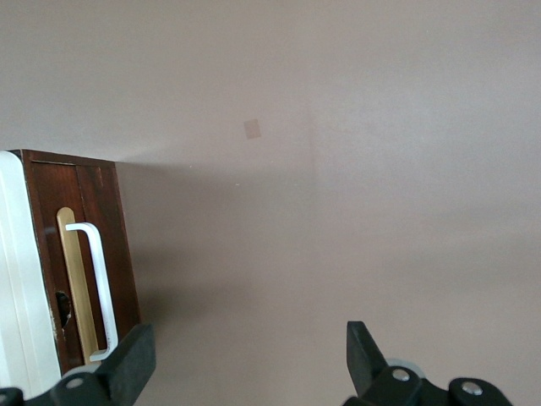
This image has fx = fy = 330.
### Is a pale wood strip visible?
yes

